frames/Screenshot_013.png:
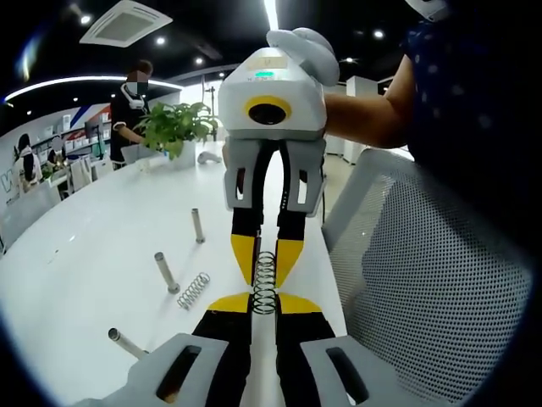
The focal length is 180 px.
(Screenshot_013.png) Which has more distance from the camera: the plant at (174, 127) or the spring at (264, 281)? plant
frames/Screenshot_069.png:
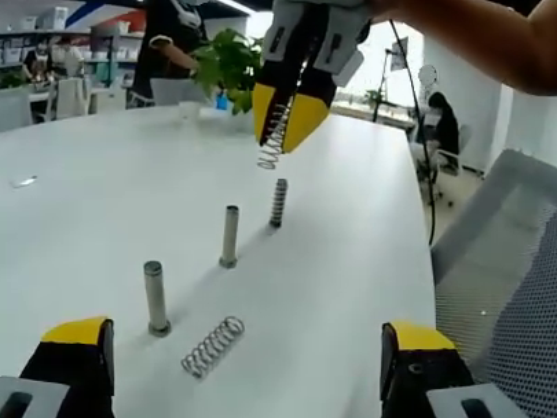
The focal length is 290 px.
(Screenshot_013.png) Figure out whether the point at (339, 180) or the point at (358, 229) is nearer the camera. point at (358, 229)
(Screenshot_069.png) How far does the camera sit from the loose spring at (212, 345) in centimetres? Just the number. 17.9
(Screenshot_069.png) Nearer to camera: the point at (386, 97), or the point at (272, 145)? point at (272, 145)
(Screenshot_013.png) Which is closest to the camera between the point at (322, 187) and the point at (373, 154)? point at (322, 187)
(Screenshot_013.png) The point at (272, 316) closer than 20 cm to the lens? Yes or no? Yes
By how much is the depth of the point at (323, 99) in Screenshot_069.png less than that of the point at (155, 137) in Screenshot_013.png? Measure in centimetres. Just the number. 40.9
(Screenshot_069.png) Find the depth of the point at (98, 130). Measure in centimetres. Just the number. 71.6
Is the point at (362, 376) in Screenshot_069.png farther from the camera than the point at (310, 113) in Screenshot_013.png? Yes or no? Yes
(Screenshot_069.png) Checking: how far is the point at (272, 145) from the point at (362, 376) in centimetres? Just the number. 18.2
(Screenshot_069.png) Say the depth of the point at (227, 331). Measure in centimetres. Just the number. 19.2
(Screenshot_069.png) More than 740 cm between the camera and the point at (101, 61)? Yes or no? No
